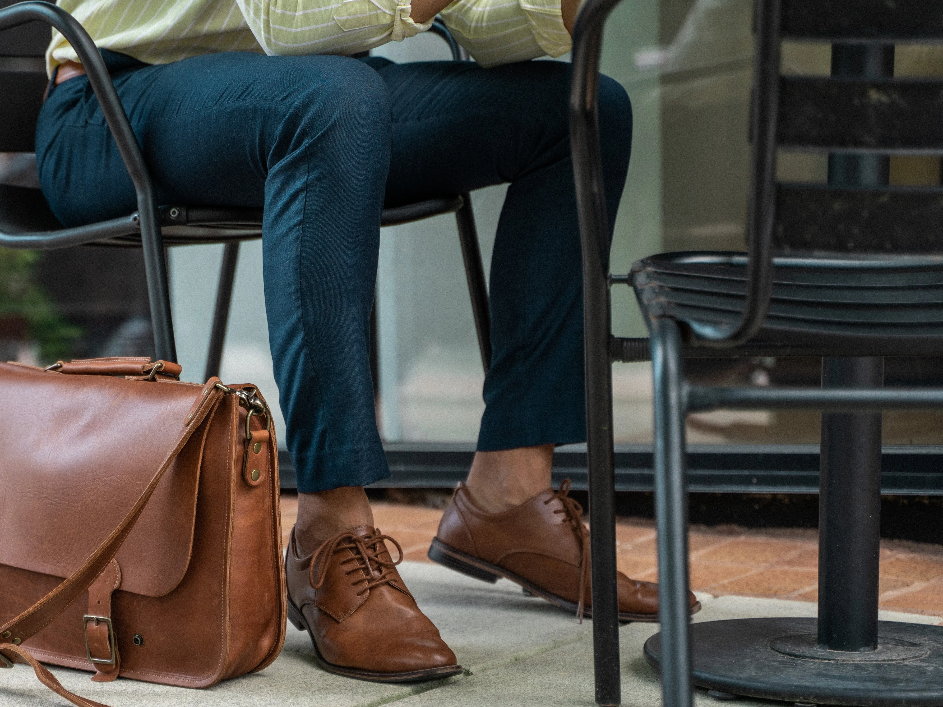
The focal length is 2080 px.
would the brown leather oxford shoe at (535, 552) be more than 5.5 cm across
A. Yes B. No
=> A
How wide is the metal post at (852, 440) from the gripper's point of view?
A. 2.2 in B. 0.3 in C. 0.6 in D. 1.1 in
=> A
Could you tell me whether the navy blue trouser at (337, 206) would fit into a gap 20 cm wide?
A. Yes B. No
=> B
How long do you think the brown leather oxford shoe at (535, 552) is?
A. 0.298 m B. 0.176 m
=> A
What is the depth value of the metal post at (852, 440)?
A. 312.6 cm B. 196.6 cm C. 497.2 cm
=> B
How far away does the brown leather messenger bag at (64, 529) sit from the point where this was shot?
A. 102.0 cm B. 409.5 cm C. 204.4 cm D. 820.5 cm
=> C
